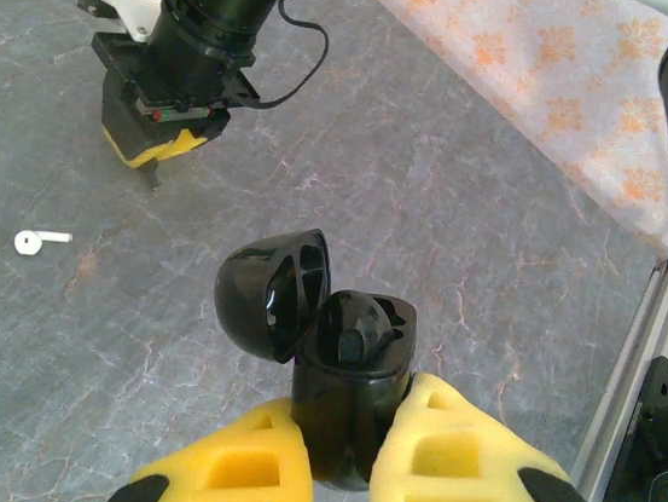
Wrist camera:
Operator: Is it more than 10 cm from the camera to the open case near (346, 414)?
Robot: No
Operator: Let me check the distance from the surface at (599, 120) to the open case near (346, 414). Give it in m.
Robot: 0.693 m
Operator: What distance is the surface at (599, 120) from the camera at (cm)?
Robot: 63.3 cm
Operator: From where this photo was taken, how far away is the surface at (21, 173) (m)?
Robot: 0.343 m
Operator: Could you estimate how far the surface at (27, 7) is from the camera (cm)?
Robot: 42.9 cm
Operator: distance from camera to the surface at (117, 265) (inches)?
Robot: 13.2 in
